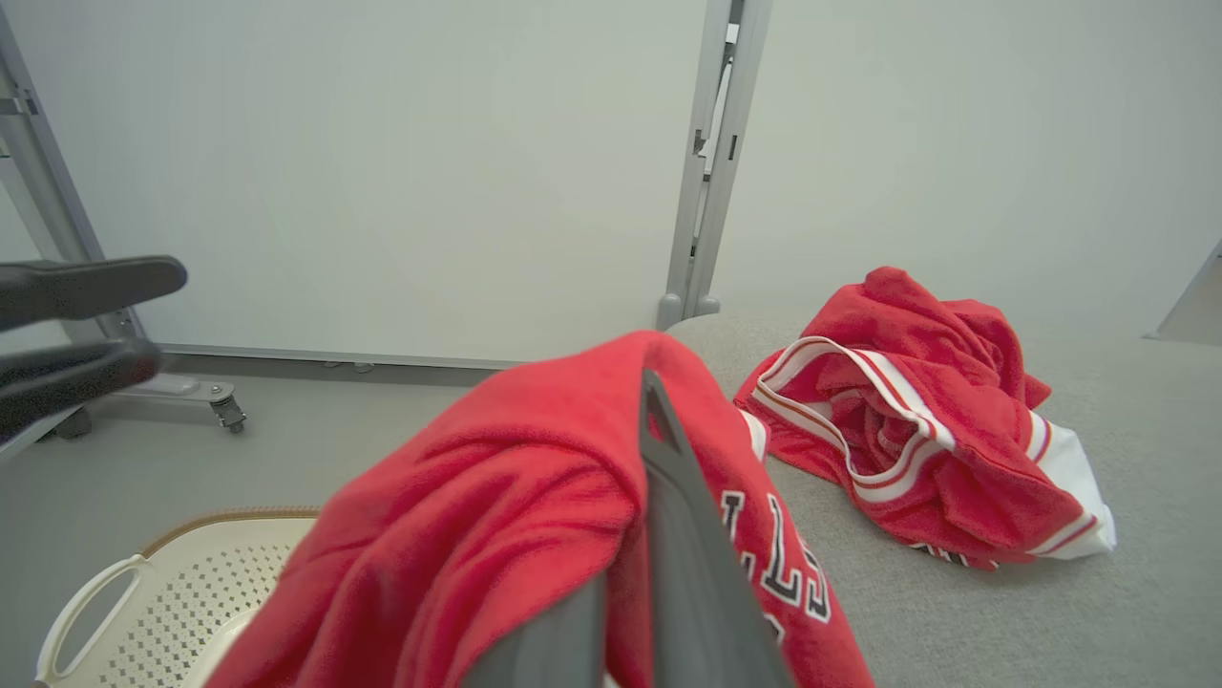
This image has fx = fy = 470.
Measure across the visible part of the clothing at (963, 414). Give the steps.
Physical span ≈ 13.5 cm
Endpoints: (886, 529), (1016, 336)
Apparent span = √((1016 - 886)² + (529 - 336)²) = 233 px
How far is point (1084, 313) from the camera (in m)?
0.856
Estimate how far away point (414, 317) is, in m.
0.824
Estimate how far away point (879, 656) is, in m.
0.218
